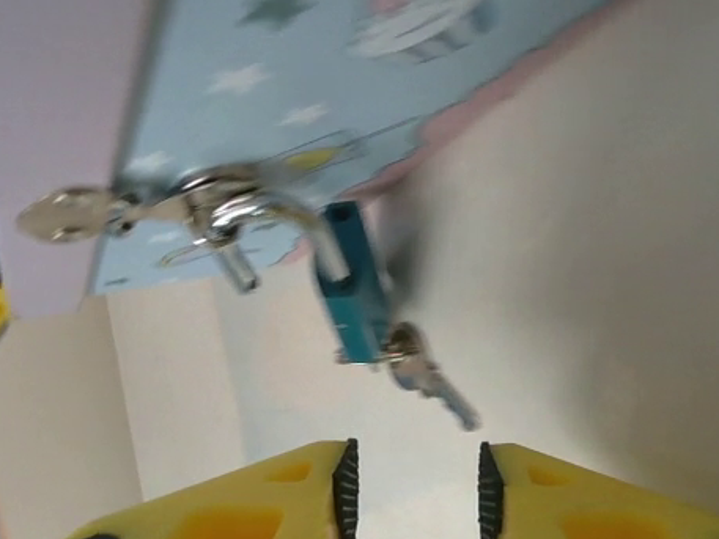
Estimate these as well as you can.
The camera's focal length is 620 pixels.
- How far off is the spot at column 486, row 84 from whoever took this picture? Give it in centimeters. Don't use digits.
- Nine centimetres.
- distance camera the spot at column 598, row 93
Give it in centimeters. Don't use digits.
- Eight centimetres.
- Any idea how far the spot at column 346, row 313 is from the spot at column 486, row 84? Give it in centimeters. Don't use digits.
- Five centimetres.
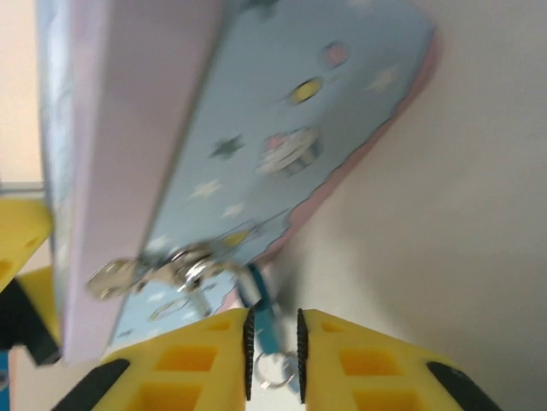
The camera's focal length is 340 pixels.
- How far off is the spot at column 249, row 340 from whoever took this picture? Give it in centimeters. Don't use digits.
- Eight centimetres.
- distance camera the spot at column 116, row 232
Give it in centimeters. Don't use digits.
- Eight centimetres.
- Any idea how far the spot at column 448, row 139 is from the spot at column 249, row 340? Give it in centimeters. Don't use digits.
- Seven centimetres.
